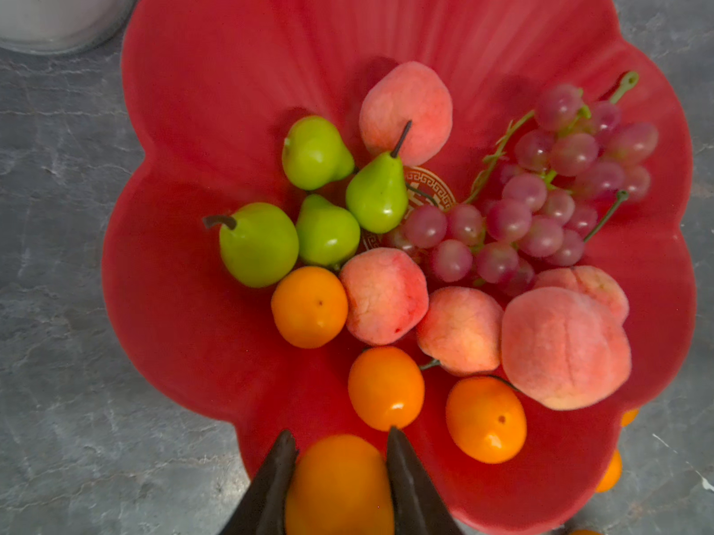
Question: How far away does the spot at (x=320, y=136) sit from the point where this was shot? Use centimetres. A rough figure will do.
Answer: 13

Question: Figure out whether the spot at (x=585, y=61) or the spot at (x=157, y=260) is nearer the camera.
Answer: spot at (x=157, y=260)

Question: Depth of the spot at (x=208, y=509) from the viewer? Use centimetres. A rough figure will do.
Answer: 14

